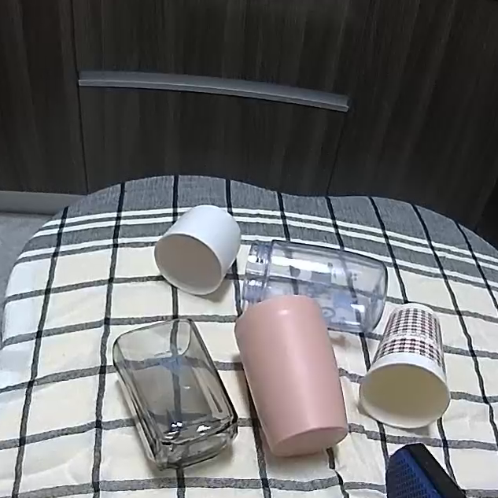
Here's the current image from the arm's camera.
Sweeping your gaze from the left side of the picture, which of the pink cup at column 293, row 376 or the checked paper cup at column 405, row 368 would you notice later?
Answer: The checked paper cup.
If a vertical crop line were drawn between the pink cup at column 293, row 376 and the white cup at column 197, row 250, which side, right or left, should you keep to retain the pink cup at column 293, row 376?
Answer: Right.
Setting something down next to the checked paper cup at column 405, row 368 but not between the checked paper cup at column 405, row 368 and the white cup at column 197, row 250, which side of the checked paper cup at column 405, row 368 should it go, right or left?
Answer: Right.
